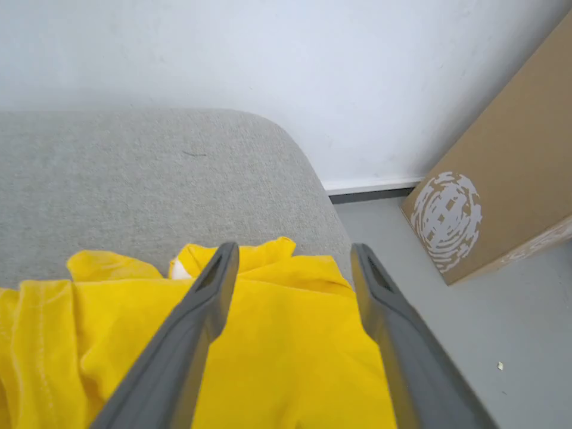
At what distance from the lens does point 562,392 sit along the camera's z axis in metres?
0.572

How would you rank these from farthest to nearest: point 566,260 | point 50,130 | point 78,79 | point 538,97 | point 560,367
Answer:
point 566,260 → point 560,367 → point 538,97 → point 78,79 → point 50,130

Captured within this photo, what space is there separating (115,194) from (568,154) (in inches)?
25.02

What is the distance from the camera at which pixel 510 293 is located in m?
0.696

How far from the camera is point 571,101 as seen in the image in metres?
0.434

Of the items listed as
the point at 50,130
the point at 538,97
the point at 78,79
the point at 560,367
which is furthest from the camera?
the point at 560,367

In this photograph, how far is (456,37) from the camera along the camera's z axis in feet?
1.508

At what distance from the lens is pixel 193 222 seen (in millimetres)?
235

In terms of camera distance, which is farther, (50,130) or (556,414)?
(556,414)

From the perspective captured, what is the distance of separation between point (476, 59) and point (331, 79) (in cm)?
28.2

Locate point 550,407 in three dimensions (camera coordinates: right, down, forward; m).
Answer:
(0.537, 0.393, 0.550)

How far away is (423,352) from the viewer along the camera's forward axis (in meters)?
0.066

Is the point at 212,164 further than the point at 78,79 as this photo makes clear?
No

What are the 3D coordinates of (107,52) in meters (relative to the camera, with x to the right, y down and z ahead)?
(-0.214, -0.195, 0.349)

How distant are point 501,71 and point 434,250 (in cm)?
40.9

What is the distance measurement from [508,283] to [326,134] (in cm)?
60.3

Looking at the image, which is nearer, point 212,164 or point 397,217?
point 212,164

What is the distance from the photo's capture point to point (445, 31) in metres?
0.446

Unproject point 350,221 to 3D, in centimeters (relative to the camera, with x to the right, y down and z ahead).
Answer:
(16.5, 2.0, 74.6)

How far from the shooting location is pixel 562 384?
0.583 meters

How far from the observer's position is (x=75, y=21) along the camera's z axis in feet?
1.031

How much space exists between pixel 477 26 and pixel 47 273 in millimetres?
632

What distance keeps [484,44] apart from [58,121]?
63.7 centimetres
